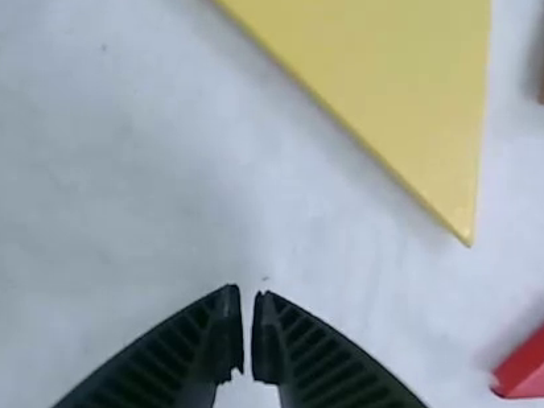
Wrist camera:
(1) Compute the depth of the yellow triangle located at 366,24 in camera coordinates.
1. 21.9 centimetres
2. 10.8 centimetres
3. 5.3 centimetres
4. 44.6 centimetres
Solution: 2
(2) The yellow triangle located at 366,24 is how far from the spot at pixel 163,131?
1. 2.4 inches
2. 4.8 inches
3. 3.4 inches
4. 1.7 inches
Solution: 4
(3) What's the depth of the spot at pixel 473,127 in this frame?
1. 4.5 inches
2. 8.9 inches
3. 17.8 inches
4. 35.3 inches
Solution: 1
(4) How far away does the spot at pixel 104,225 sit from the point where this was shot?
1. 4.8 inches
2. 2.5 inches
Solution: 1
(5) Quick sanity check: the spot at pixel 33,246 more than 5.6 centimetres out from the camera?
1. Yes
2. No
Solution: 1
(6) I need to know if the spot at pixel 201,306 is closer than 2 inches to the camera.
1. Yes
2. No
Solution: 2
